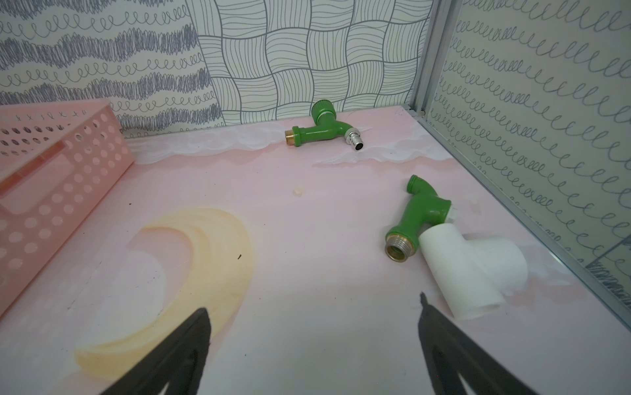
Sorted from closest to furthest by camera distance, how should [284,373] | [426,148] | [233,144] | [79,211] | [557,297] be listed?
[284,373]
[557,297]
[79,211]
[426,148]
[233,144]

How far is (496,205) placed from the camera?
0.255 metres

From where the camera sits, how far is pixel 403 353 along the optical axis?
0.516 feet

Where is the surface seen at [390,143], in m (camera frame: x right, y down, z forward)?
(0.123, -0.075, 0.351)

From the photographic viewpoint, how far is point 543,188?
0.265 metres

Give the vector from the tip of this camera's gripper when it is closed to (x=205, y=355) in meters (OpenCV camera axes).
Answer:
(-0.046, 0.012, -0.002)

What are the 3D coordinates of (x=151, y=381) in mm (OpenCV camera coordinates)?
(-45, 49, 62)

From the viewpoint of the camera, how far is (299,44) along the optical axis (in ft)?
1.251

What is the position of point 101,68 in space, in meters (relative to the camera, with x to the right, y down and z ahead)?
(-0.349, -0.192, 0.363)

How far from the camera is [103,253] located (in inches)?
8.98

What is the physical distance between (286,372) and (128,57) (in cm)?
47.5

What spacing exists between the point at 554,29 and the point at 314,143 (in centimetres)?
30.0

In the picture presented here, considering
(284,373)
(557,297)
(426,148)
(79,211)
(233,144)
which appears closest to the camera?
(284,373)

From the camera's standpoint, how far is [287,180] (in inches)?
11.70

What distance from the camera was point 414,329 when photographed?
168 mm

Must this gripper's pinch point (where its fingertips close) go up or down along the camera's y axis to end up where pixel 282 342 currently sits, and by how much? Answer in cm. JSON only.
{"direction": "down", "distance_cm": 5.2}

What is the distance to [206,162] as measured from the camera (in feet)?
1.103

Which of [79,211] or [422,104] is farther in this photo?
[422,104]

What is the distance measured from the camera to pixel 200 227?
247 mm

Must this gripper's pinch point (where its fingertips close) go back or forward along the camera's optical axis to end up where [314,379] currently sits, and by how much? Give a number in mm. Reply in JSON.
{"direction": "forward", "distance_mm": 54}

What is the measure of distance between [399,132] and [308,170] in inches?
6.85

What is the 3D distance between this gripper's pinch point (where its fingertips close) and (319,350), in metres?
0.086

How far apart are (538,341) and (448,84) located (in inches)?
14.81

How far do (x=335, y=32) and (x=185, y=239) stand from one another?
37.8 centimetres

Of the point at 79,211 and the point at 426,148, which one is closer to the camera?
the point at 79,211

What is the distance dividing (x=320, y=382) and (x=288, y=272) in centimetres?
8.1

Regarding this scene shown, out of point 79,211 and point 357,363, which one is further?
point 79,211
